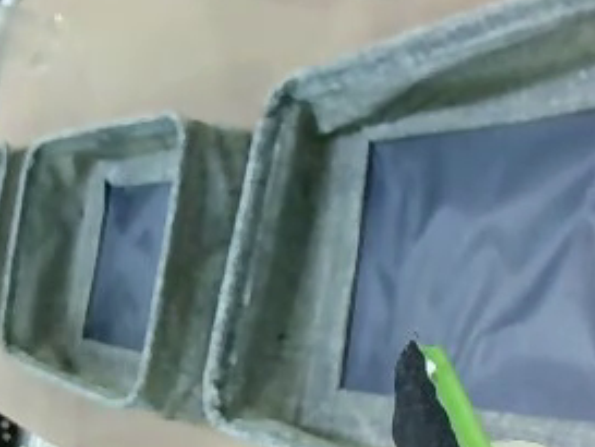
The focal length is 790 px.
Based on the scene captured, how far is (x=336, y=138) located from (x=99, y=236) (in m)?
0.342

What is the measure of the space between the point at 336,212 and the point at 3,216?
450 mm

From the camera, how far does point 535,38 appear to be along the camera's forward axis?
1.199 ft

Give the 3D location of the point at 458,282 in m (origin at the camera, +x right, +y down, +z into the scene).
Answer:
(0.090, 0.033, 0.439)

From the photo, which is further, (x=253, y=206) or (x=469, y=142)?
(x=253, y=206)

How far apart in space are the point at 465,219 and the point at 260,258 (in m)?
0.129

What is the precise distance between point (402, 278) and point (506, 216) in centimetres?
7.8

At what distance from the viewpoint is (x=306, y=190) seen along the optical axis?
0.515 meters

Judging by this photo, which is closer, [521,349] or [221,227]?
[521,349]

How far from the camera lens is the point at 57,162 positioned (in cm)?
77.0

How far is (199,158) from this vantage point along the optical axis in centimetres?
55.7

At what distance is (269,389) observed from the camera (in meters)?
0.496

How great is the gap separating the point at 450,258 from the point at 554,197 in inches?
2.88

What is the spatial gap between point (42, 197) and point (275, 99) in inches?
14.50

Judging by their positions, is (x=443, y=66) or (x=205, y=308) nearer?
(x=443, y=66)

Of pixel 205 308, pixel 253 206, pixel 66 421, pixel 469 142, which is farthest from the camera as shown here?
pixel 66 421

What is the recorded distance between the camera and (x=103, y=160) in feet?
2.535

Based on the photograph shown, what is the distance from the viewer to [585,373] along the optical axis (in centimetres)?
36.9

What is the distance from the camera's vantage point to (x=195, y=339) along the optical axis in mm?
561

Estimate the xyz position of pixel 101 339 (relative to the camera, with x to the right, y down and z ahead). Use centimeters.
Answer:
(-18.3, 11.1, 73.3)

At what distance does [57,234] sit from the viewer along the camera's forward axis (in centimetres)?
78.1

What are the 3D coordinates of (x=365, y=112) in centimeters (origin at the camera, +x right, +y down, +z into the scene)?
(4.2, -6.6, 47.9)

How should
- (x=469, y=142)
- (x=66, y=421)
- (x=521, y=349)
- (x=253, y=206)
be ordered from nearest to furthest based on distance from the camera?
(x=521, y=349) < (x=469, y=142) < (x=253, y=206) < (x=66, y=421)
